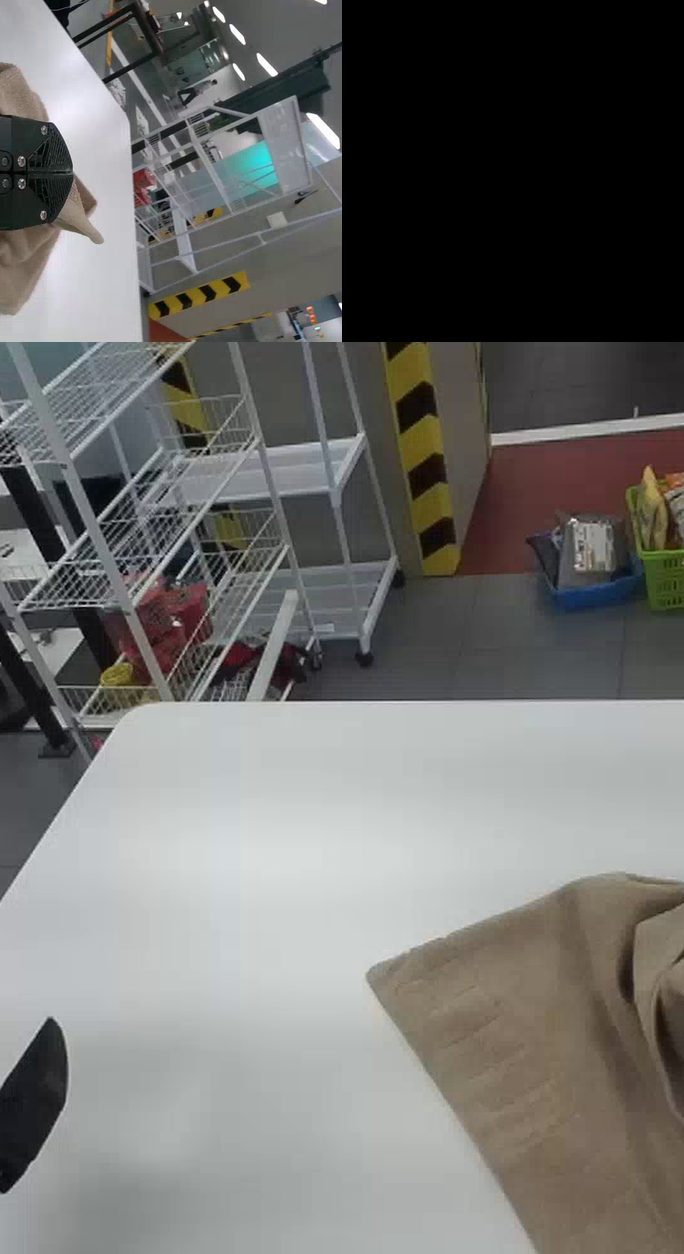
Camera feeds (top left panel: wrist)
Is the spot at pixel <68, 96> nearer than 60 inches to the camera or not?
Yes
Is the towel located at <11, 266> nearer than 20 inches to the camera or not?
Yes
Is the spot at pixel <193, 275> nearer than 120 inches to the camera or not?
Yes
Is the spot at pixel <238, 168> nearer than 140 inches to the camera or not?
Yes
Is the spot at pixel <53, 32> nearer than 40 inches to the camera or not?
Yes
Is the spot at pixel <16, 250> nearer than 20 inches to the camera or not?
Yes
